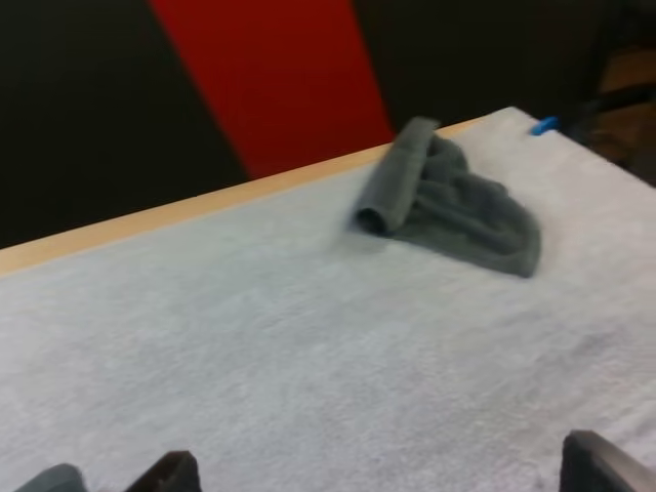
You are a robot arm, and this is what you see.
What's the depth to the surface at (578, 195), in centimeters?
Looks like 65.2 cm.
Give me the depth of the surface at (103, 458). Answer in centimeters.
Looks like 41.8 cm.
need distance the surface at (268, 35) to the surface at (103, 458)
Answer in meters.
Roughly 0.736 m.
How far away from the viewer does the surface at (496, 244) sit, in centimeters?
Around 59.2 cm.
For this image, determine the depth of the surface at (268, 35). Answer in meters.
That's 0.975 m.
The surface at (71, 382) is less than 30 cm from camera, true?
no
